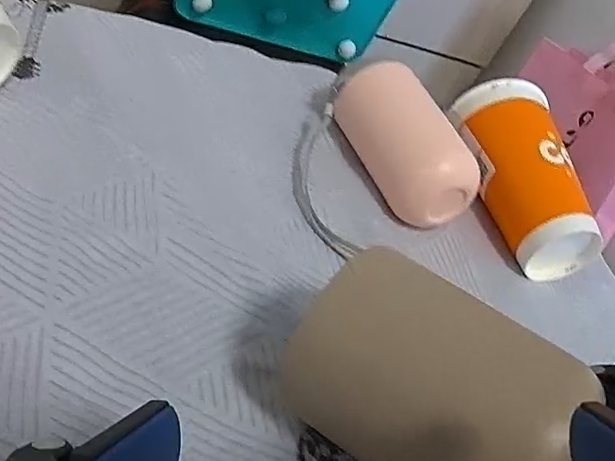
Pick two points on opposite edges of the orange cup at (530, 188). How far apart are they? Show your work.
Real span ≈ 15.3 cm
Edge pixels: (487, 82), (566, 275)
Span in pixels = √((566 - 487)² + (275 - 82)²) = 209 px
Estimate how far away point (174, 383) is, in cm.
22.7
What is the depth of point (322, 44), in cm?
84.5
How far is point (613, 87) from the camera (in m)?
0.937
